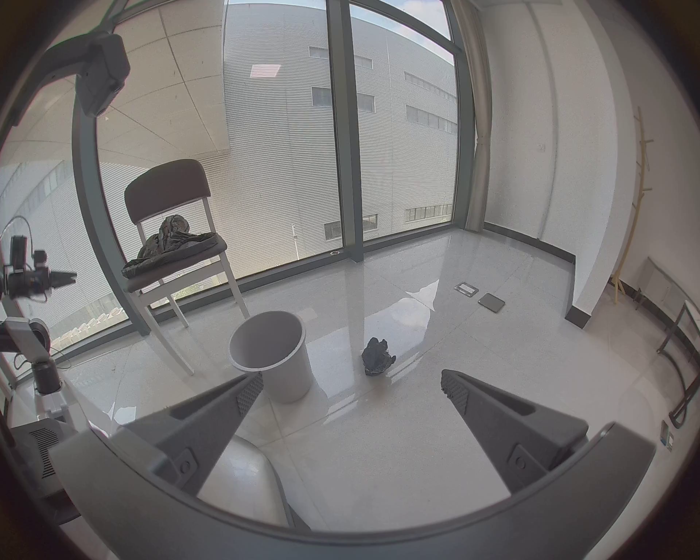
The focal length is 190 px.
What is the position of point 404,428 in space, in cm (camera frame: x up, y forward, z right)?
(-43.7, 45.9, 16.2)

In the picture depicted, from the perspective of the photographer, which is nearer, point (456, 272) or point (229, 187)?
point (229, 187)

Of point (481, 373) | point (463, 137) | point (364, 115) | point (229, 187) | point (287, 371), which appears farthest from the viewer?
point (463, 137)

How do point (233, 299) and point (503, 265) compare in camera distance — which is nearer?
point (233, 299)

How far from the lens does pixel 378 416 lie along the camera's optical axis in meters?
0.50

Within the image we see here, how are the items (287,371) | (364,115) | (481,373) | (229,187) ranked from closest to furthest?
(287,371)
(481,373)
(229,187)
(364,115)

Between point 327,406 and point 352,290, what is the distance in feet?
2.09

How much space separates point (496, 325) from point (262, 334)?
1.00m

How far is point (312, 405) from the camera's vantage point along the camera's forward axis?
53.8cm

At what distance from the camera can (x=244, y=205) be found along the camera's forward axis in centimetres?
97.1

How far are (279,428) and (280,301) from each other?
2.127ft

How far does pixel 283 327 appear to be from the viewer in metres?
0.59

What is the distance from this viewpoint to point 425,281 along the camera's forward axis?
3.623ft

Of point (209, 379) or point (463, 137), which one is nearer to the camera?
point (209, 379)

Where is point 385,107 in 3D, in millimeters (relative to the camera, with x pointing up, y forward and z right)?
(1288, 1087, 267)

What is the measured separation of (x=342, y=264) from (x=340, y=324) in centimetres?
57.4

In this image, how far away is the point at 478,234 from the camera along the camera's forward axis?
1833 mm

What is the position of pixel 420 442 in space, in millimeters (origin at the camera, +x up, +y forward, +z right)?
(-460, 415, 201)

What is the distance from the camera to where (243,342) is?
52.7cm

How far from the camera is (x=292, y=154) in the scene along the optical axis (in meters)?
0.97

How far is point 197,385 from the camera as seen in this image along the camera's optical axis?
54.7 cm

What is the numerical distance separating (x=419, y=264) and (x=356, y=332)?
2.485 feet

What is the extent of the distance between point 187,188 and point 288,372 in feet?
2.85
